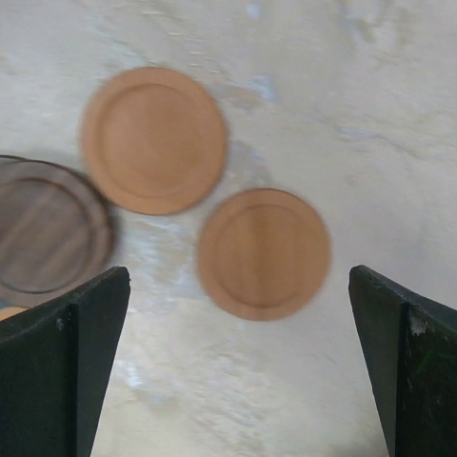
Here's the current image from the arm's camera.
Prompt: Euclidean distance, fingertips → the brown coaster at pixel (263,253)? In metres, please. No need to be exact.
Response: 0.10

